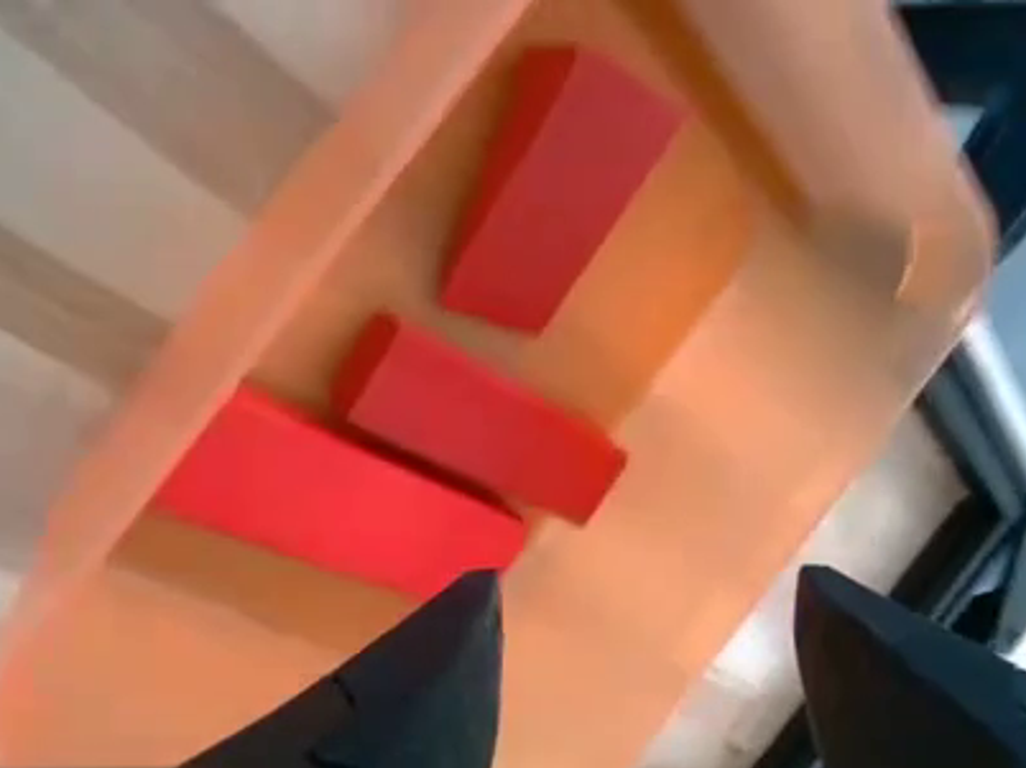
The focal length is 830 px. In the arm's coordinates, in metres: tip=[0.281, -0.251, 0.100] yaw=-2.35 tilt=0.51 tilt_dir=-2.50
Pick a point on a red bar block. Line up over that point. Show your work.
Red bar block: at (590, 126)
Spot straight below the gripper: (431, 396)
Offset right in the image ≈ 0.039 m
Offset up in the image ≈ 0.055 m
Image right, in the arm's axes = (cos(yaw), sin(yaw)) = (cos(-2.35), sin(-2.35)) = (-0.703, -0.711)
Image up, in the arm's axes = (-sin(yaw), cos(yaw)) = (0.711, -0.703)
Move = offset right · image right + offset up · image up = 0.039 · (-0.703, -0.711) + 0.055 · (0.711, -0.703) = (0.012, -0.066) m
Target = tip + move = (0.281, -0.251) + (0.012, -0.066) = (0.293, -0.317) m
Length of the move = √(0.012² + (-0.066)²) = 0.067 m
Already lined up (within 0.02 m)? 0.067 ≥ 0.02, so no
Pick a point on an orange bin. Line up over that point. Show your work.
Orange bin: at (749, 340)
Spot straight below the gripper: (431, 396)
Offset right in the image ≈ 0.098 m
Offset up in the image ≈ -0.003 m
Image right, in the arm's axes = (cos(yaw), sin(yaw)) = (cos(-2.35), sin(-2.35)) = (-0.703, -0.711)
Image up, in the arm's axes = (-sin(yaw), cos(yaw)) = (0.711, -0.703)
Move = offset right · image right + offset up · image up = 0.098 · (-0.703, -0.711) + (-0.003) · (0.711, -0.703) = (-0.071, -0.068) m
Target = tip + move = (0.281, -0.251) + (-0.071, -0.068) = (0.210, -0.319) m
Length of the move = √((-0.071)² + (-0.068)²) = 0.098 m
Already lined up (within 0.02 m)? 0.098 ≥ 0.02, so no
